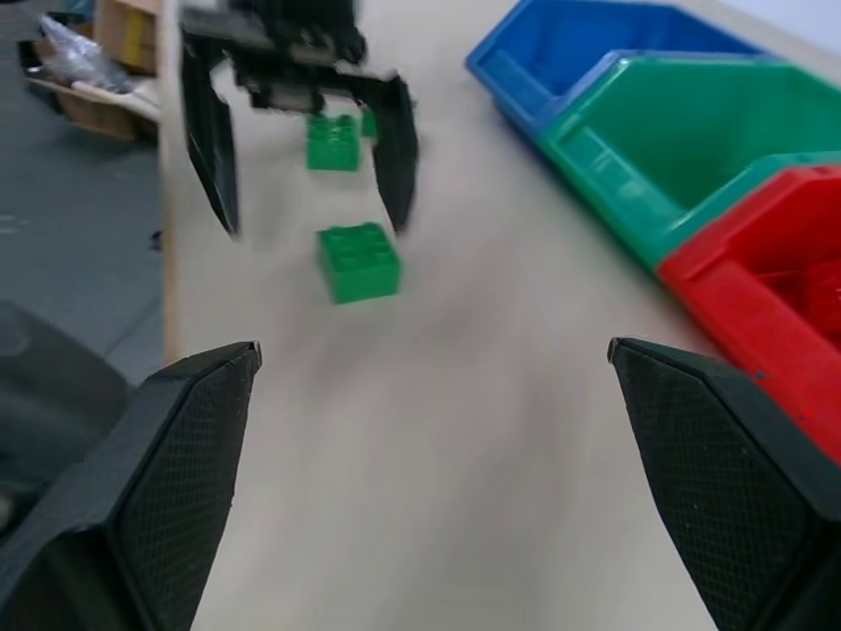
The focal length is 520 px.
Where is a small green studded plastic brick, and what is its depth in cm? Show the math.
Pixel: (358, 257)
Edge pixels: (321, 268), (395, 255)
Apparent size = √((395 − 321)² + (268 − 255)²) = 75 px
Physical size ≈ 3.4 cm
Depth = focal length × physical size ÷ apparent size = 520 × 3.4 ÷ 75 = 23.6 cm
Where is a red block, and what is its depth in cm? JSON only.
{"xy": [775, 242], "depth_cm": 23.8}
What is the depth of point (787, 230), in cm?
23.4
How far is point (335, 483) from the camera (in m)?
0.17
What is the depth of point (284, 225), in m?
0.27
